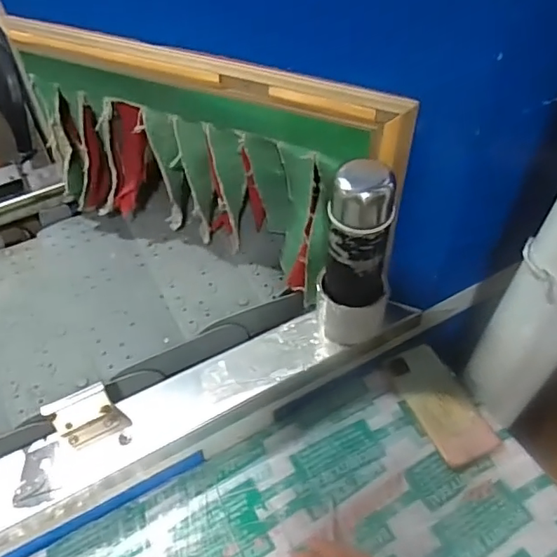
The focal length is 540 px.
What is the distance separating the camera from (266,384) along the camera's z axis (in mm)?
642

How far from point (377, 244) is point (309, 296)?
15.4 centimetres

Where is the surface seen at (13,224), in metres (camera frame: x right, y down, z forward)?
(-0.457, -0.094, 0.924)

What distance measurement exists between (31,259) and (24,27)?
13.74 inches

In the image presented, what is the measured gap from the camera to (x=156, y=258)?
2.739ft

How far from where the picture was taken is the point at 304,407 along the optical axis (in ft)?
2.320

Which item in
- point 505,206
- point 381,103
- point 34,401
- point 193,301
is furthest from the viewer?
point 193,301

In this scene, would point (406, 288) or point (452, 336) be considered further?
point (452, 336)

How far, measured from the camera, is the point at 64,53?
69.0cm

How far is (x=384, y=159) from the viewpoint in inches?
22.05

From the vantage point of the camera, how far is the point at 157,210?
35.41 inches

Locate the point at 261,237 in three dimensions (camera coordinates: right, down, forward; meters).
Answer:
(-0.027, -0.065, 0.843)

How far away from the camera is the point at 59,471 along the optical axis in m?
0.582

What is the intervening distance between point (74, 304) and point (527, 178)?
0.628 m

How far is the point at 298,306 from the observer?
71.0cm

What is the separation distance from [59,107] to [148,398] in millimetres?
439

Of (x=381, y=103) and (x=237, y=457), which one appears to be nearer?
(x=381, y=103)

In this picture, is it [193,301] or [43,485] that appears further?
[193,301]

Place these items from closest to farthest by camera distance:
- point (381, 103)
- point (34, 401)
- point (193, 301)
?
point (381, 103)
point (34, 401)
point (193, 301)

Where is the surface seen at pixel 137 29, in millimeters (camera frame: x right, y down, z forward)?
(-173, -306, 657)

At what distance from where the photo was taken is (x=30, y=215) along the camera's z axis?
93.3cm

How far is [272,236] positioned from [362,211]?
309 millimetres

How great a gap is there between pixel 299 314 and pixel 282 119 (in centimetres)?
24.9
